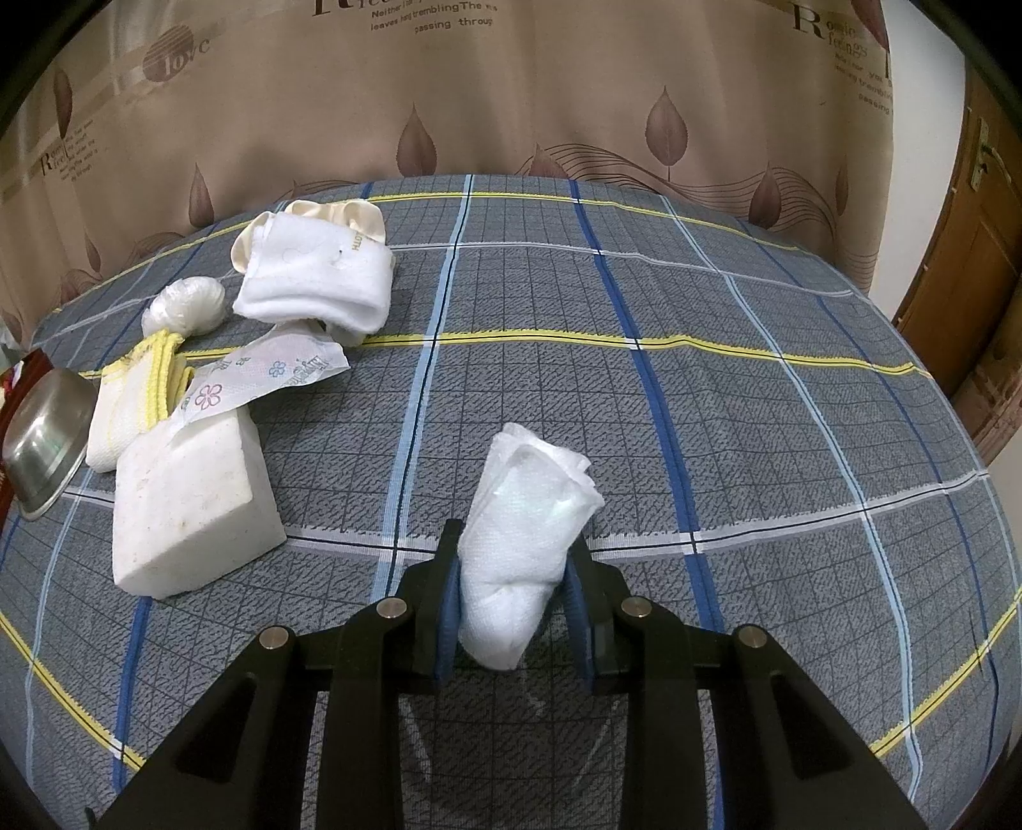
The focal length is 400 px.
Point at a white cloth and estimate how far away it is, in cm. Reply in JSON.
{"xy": [537, 497], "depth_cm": 9.4}
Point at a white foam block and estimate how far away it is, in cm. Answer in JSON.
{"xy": [193, 500], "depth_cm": 9.7}
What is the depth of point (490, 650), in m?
0.091
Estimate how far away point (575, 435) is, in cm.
15.2
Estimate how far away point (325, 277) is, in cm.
15.7
